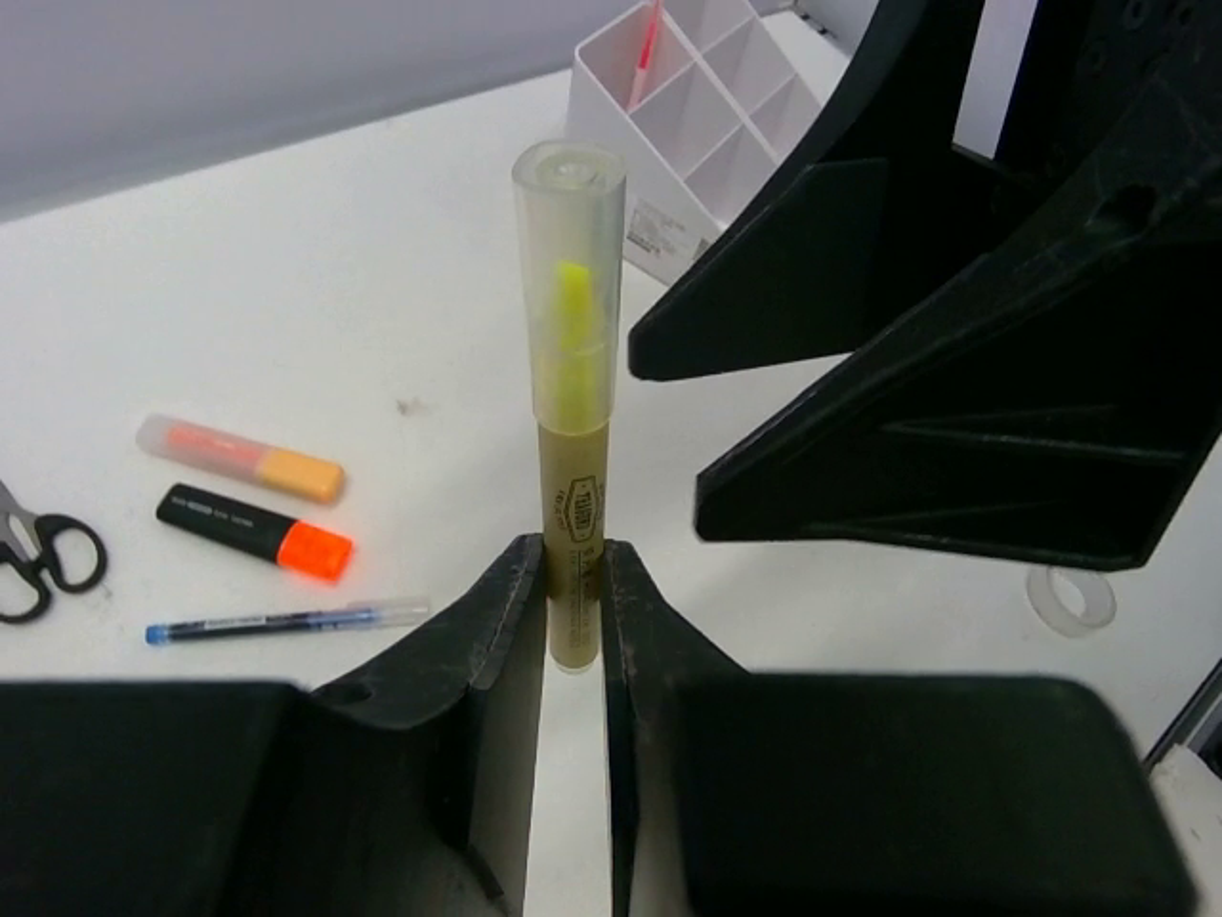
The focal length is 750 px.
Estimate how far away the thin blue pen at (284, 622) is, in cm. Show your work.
Physical span ≈ 14.0 cm
Opposite edges: (145, 633), (427, 611)
Span in pixels = √((427 - 145)² + (633 - 611)²) = 283 px
Distance = focal length × physical span / span in pixels = 750 × 14.0 / 283 = 37.1 cm
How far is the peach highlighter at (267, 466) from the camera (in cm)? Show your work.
Physical span ≈ 12.5 cm
Opposite edges: (139, 428), (342, 488)
Span in pixels = √((342 - 139)² + (488 - 428)²) = 212 px
Distance = focal length × physical span / span in pixels = 750 × 12.5 / 212 = 44.2 cm
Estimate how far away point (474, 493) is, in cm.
45.5
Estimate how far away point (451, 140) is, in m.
0.611
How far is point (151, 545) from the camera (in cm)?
40.3
